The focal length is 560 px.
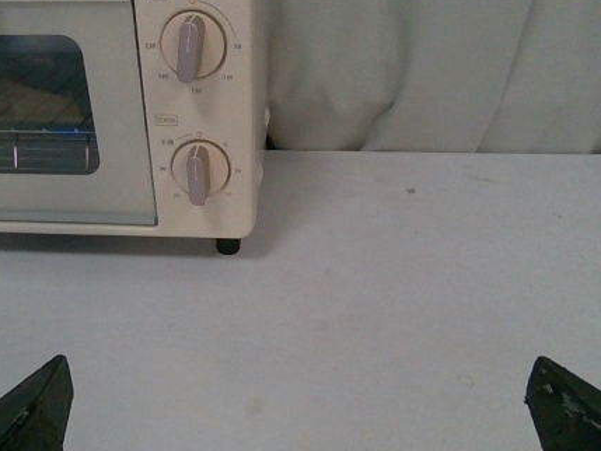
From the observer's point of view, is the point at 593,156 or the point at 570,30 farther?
the point at 593,156

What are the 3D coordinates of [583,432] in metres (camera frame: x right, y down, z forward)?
(0.043, 0.031, 0.088)

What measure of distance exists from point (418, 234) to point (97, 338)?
0.838ft

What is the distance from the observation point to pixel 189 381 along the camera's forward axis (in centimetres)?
29.8

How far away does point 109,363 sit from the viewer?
30.6cm

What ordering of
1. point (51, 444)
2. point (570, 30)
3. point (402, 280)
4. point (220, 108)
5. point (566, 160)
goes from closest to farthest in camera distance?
point (51, 444), point (220, 108), point (402, 280), point (570, 30), point (566, 160)

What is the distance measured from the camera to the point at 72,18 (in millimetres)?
297

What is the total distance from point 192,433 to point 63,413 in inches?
7.54

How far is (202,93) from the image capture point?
0.318 m

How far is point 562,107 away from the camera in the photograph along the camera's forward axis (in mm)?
561

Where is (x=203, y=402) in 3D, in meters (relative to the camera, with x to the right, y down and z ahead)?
(-0.051, 0.093, 0.286)

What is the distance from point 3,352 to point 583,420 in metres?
0.311

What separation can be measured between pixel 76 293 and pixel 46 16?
0.172m

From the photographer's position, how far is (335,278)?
0.393 metres

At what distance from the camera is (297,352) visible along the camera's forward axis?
1.066 feet

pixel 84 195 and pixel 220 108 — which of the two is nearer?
pixel 220 108

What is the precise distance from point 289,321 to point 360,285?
0.064 m

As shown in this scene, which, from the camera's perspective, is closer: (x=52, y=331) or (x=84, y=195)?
(x=52, y=331)

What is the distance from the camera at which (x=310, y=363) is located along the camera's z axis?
1.042ft

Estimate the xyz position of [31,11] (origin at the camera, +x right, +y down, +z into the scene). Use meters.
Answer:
(-0.147, -0.117, 0.294)

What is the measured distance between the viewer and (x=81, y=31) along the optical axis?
0.301 m

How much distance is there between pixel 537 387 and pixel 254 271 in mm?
301

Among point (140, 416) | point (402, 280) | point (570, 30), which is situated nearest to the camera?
point (140, 416)
